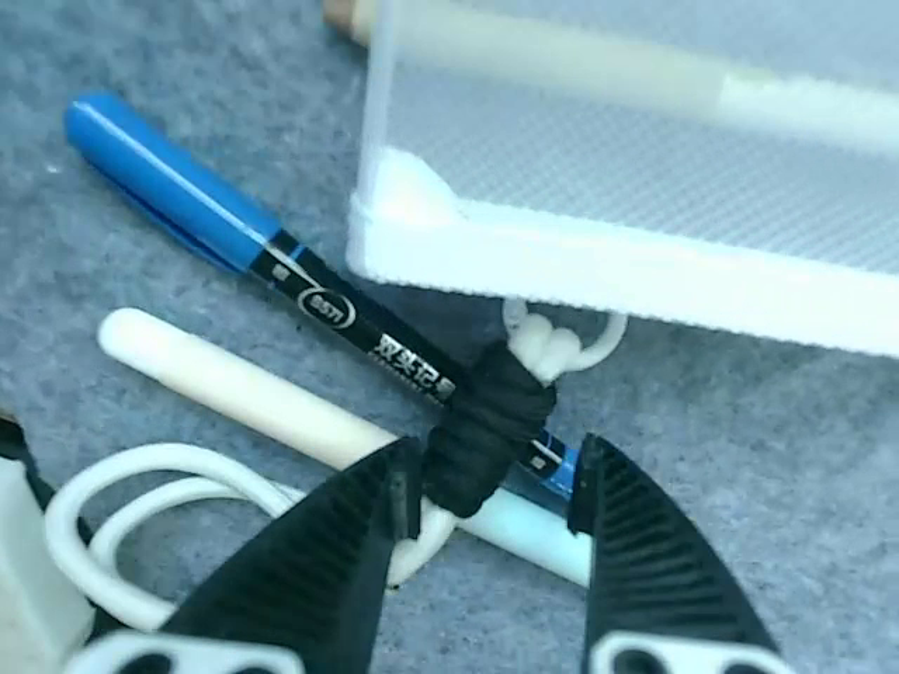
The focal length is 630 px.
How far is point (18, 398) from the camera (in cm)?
14.0
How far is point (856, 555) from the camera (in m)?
0.152
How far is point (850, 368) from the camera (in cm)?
13.3
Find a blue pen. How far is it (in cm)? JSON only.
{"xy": [179, 193], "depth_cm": 11.3}
